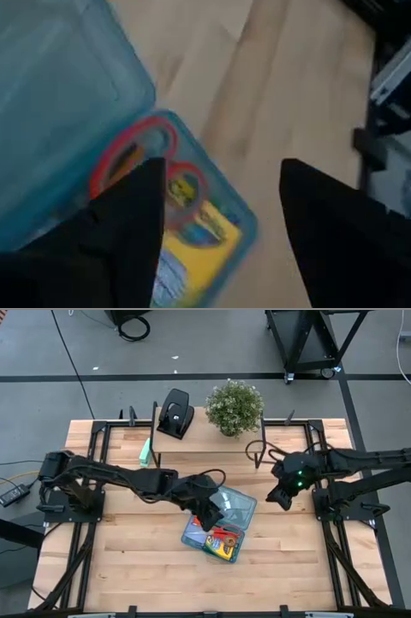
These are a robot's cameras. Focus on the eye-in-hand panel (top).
alignment offset from the gripper's centerline to the yellow-green crayon box seen at x=194, y=240: Left by 0.008 m / down by 0.118 m
the yellow-green crayon box seen at x=194, y=240 depth along approach from the jaw tips: 0.124 m
